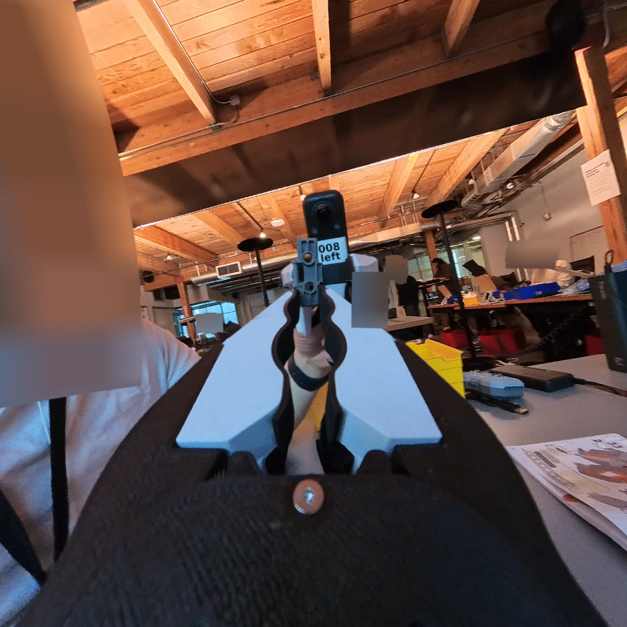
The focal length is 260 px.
Q: Which lies at the greater depth: point 552,112 or point 184,322?
A: point 184,322
Q: Which lies at the greater depth: point 140,165 or point 591,244?
A: point 591,244
Q: Which lies at the greater depth: point 525,295 or point 469,296?
A: point 469,296
